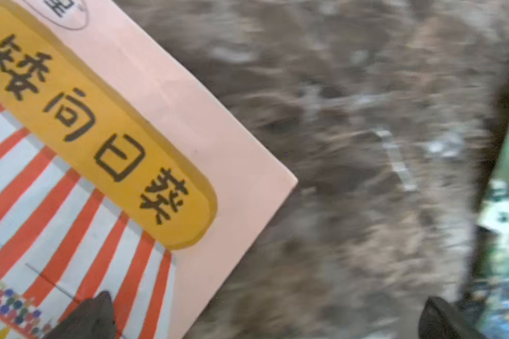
**Is 100 millimetres more than the distance from the fingertips to the pink-orange shopfront seed packet at (20, 169)?**
Yes

